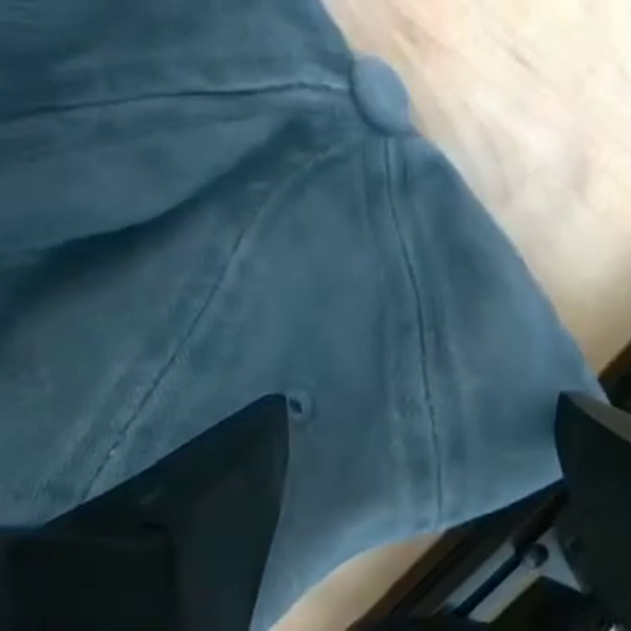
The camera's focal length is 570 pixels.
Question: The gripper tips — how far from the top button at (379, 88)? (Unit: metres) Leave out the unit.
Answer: 0.072

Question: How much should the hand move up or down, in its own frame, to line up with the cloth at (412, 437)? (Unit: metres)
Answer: down by 0.021

